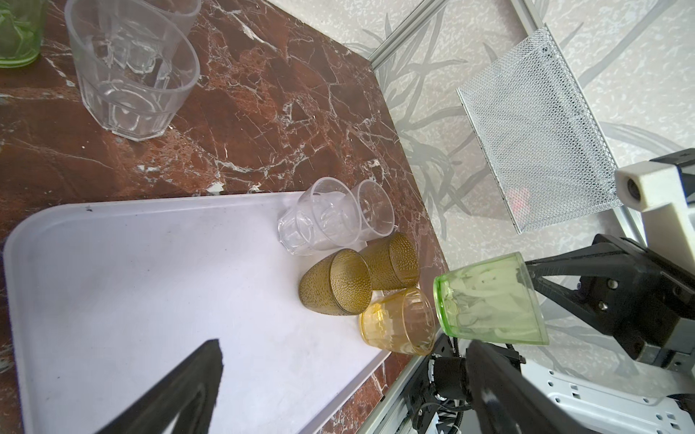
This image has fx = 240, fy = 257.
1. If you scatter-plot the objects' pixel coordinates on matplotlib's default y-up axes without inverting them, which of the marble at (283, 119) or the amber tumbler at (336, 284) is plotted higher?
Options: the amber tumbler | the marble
the amber tumbler
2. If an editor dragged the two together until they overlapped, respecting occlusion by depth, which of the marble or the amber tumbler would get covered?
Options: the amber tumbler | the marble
the marble
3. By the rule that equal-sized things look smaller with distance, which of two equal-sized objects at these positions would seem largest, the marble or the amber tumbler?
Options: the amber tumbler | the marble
the amber tumbler
